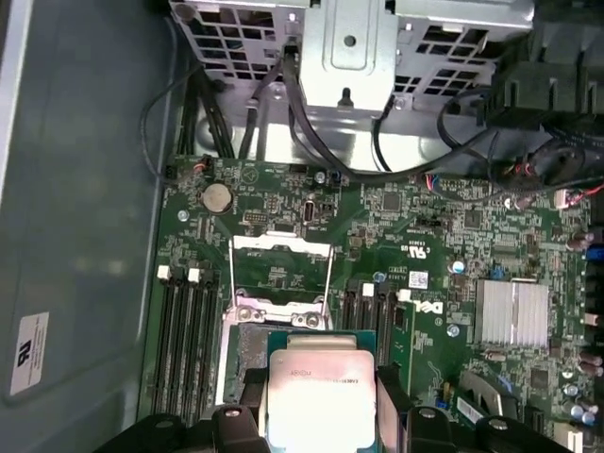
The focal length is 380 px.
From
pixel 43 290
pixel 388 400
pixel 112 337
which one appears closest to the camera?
pixel 388 400

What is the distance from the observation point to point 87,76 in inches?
6.82

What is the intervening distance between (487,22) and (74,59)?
0.667 ft

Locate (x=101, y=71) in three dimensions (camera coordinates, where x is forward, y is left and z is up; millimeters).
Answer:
(184, 99, 79)

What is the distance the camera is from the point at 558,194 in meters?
0.263

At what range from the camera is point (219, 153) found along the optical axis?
28.0 centimetres

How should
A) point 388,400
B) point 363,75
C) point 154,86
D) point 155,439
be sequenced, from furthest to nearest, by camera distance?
point 154,86, point 363,75, point 388,400, point 155,439

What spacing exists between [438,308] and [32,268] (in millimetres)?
234

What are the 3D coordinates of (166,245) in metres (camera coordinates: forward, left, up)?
(0.264, 0.094, -0.011)

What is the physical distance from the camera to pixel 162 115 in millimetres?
260

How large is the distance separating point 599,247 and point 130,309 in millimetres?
319

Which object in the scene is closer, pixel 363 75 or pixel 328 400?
pixel 328 400

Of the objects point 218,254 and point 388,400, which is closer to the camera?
point 388,400

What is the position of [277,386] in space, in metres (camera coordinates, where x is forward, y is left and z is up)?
(0.148, 0.009, -0.062)

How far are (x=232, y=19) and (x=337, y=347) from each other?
0.185 metres

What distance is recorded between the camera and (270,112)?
287mm

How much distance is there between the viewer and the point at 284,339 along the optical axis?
0.157 meters

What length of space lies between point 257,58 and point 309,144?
2.75 inches

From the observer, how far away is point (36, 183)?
0.473 feet

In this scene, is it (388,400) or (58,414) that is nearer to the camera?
(388,400)

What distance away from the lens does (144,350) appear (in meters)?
0.259

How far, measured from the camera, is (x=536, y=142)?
10.19 inches

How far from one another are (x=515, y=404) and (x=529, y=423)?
75 mm
